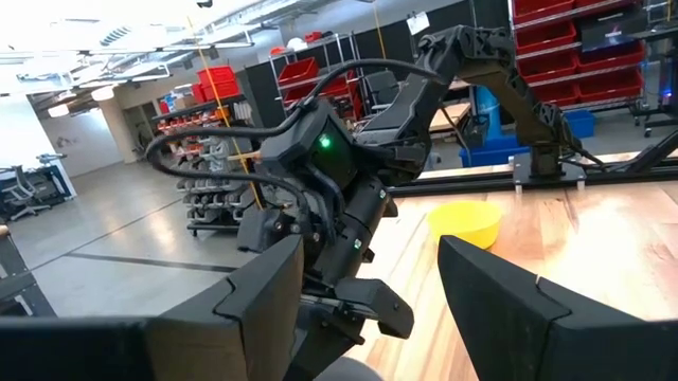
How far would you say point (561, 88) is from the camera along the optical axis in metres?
3.890

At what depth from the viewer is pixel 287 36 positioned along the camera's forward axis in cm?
568.1

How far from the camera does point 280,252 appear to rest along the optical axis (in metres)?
0.092

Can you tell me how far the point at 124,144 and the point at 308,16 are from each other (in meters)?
3.866

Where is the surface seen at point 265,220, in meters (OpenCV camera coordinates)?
(-0.057, 0.020, 0.254)

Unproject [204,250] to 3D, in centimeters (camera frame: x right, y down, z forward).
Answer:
(-124.6, 51.7, 311.0)

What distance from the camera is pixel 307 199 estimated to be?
27.3cm

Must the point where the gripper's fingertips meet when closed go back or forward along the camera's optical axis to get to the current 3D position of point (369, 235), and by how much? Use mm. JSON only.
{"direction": "forward", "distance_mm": 191}

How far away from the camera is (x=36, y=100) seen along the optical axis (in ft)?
18.100

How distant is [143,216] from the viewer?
15.271 ft

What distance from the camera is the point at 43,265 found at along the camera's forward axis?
3.722 m

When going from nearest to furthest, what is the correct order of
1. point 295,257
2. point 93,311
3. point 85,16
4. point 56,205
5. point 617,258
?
point 295,257, point 617,258, point 93,311, point 85,16, point 56,205

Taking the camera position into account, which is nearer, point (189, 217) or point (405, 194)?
point (405, 194)

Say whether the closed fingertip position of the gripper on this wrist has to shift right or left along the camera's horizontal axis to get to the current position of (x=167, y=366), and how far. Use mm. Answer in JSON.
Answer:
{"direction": "left", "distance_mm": 30}

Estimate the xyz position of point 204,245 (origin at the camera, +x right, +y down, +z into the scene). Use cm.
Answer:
(-130.3, 49.0, 325.3)

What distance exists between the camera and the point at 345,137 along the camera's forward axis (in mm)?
298

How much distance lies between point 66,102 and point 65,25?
1.296 metres

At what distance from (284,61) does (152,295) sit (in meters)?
4.111

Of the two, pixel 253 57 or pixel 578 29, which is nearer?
pixel 578 29

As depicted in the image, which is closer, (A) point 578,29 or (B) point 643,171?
(B) point 643,171

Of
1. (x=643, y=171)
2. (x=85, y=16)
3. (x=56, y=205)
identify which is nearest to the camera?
(x=643, y=171)

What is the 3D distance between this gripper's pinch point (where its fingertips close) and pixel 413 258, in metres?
0.468

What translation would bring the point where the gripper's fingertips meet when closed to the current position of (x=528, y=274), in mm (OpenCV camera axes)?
(31, -1, -34)

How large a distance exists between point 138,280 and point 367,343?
9.926 ft

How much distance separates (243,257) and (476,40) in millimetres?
2629

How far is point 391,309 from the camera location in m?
0.221

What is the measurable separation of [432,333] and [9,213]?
706.9cm
